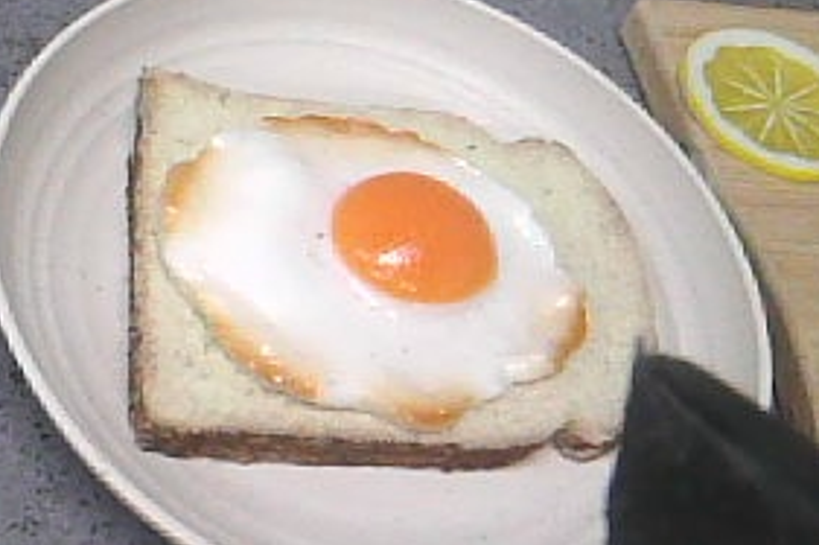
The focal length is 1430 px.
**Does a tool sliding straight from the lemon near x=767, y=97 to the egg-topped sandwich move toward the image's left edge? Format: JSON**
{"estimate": "yes"}

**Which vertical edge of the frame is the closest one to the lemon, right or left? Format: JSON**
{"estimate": "right"}

